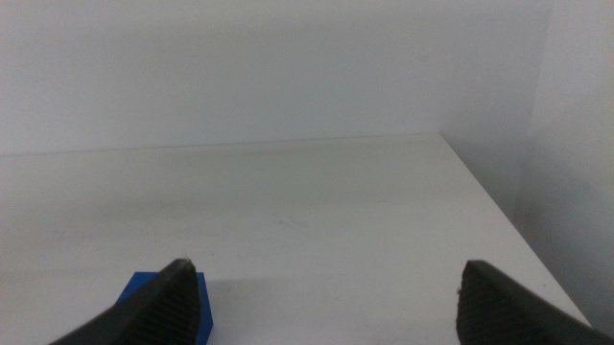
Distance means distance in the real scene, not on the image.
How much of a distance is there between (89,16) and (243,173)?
0.952 feet

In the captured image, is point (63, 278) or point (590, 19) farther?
point (590, 19)

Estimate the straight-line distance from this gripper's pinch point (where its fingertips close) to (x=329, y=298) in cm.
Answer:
24.8

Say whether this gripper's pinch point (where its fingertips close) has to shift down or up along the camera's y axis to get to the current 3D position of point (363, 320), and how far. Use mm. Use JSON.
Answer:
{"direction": "down", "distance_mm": 82}

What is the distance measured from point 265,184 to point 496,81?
374 millimetres

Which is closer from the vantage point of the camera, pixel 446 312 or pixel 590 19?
pixel 446 312

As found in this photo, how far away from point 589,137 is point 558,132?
6.6 centimetres

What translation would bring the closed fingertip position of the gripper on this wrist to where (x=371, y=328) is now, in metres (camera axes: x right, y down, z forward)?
(0.042, 0.086, 0.207)

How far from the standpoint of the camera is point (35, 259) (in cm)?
41.9

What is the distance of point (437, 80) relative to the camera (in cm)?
63.3

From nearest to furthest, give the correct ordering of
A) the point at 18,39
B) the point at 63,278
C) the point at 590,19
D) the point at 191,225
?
the point at 63,278, the point at 191,225, the point at 590,19, the point at 18,39

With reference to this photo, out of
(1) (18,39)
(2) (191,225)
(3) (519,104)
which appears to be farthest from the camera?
(3) (519,104)

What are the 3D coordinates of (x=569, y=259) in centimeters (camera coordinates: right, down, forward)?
(35.0, 11.7, 58.2)

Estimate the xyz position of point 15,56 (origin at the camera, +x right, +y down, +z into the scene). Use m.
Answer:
(-0.398, -0.158, 0.594)

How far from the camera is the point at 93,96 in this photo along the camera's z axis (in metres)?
0.62

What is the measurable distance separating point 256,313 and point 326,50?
1.284 ft

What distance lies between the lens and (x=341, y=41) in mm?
602

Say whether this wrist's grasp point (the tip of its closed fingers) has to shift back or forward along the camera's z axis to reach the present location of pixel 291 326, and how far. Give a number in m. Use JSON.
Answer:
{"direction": "forward", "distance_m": 0.212}

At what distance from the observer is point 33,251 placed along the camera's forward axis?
0.43m

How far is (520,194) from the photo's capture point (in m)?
0.71

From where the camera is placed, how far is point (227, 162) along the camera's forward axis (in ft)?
1.97

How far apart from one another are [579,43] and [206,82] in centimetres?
48.9

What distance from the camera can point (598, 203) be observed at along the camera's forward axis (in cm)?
51.9

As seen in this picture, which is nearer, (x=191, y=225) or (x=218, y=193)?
(x=191, y=225)

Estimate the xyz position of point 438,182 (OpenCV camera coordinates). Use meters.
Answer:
(0.159, 0.013, 0.526)

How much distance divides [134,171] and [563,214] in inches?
22.90

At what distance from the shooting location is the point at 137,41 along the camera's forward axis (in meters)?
0.59
